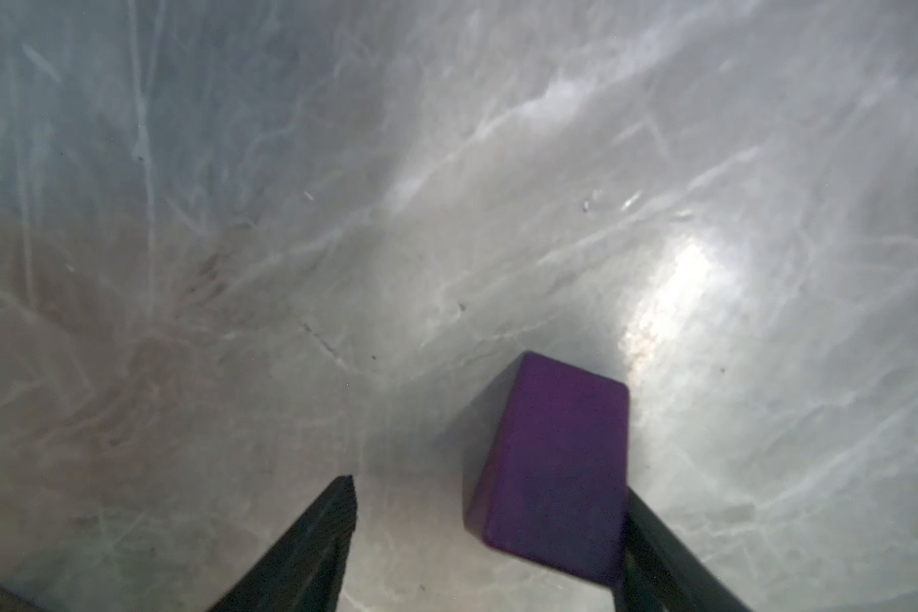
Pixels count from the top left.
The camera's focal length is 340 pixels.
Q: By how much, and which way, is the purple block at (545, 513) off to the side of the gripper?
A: Probably 15 mm right.
